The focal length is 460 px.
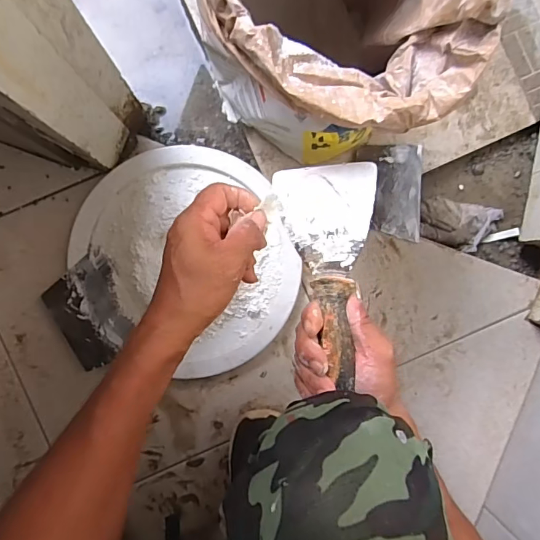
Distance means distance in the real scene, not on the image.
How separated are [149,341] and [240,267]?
8.7cm

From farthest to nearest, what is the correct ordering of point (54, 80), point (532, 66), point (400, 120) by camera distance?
point (532, 66), point (54, 80), point (400, 120)

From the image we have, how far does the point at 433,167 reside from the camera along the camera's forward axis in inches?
26.93

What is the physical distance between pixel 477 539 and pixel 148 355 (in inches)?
13.23

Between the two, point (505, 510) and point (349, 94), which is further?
point (505, 510)

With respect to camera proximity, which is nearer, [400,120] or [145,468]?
[400,120]

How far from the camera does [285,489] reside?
238 millimetres

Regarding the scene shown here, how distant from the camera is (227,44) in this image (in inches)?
13.38

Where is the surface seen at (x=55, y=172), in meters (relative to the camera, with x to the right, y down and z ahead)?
(-0.294, -0.133, 0.627)

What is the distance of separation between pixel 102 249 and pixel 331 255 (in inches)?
13.88

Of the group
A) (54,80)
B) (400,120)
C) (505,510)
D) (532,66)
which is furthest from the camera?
(532,66)

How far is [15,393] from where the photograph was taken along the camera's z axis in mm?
628

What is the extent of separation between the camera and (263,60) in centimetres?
31.8

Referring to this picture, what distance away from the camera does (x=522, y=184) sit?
70.5 cm

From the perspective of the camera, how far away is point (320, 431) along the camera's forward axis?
259 millimetres

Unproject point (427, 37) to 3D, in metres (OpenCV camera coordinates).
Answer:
(0.120, -0.177, 0.348)

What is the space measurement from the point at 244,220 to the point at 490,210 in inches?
18.96

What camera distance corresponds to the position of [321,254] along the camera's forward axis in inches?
15.44

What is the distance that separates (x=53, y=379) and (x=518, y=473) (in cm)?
64.2

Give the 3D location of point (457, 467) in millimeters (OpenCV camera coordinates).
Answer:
(267, 281, 652)

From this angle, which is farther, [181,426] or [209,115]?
[209,115]

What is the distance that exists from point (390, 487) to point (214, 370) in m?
0.404

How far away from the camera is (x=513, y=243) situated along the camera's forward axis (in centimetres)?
69.9
